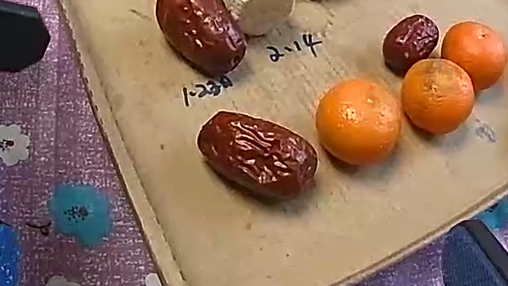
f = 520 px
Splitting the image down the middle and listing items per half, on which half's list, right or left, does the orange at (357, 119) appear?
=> right
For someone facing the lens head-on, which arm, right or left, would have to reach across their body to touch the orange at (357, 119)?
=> right
